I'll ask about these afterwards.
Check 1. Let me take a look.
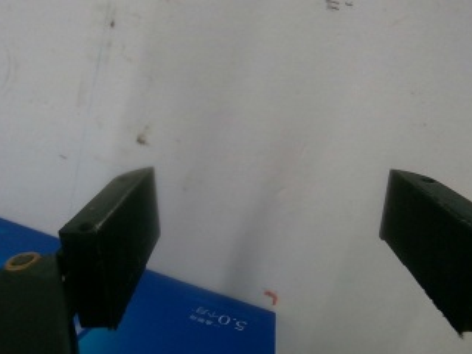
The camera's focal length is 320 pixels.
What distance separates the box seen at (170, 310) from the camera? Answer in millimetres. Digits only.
187
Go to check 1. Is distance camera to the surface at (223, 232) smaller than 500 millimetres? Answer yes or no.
Yes
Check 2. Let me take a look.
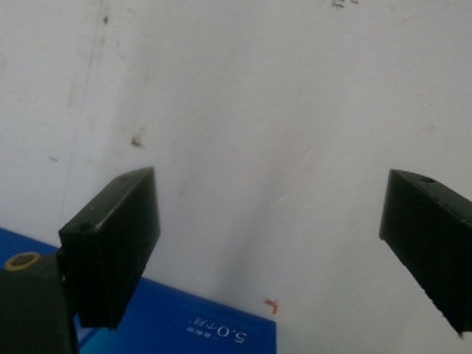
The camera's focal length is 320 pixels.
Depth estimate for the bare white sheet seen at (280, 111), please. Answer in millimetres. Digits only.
191
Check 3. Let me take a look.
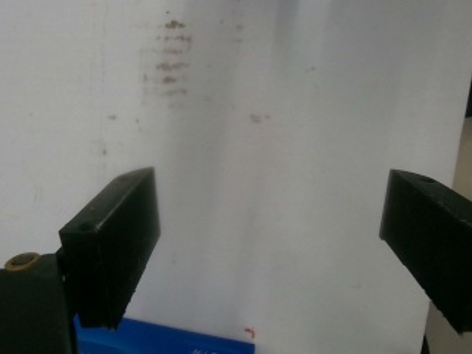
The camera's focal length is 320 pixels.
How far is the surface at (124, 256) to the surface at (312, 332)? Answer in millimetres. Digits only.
249
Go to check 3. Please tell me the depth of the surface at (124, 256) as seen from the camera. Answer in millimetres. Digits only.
81
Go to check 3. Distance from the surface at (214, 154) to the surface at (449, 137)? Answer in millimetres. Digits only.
188
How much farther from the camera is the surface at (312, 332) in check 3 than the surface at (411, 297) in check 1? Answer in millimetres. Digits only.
73
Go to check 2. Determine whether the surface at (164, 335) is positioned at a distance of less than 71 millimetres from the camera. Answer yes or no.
No
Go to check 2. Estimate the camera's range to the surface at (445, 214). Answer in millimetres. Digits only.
76
